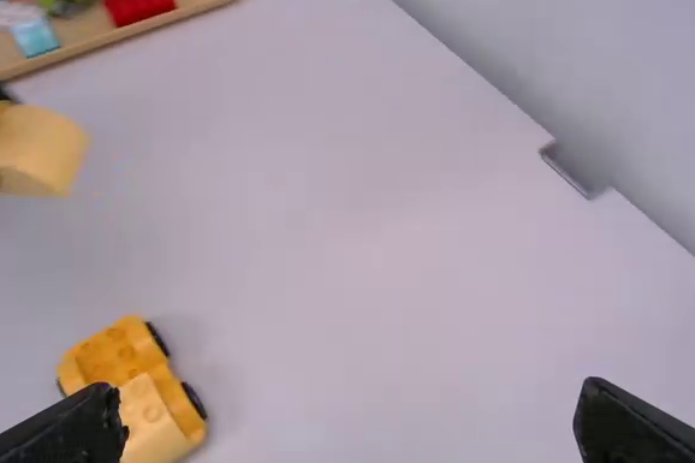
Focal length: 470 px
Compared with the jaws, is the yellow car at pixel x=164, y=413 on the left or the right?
Left, as far as I can tell.
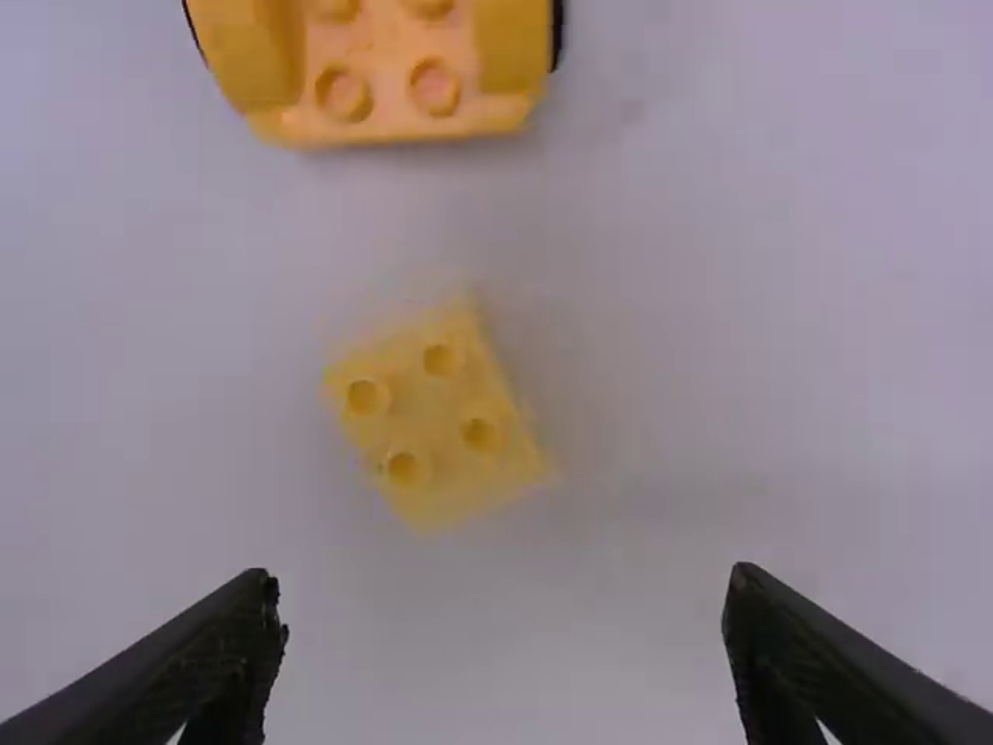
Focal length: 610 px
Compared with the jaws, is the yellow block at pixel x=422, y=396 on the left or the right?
Left, as far as I can tell.
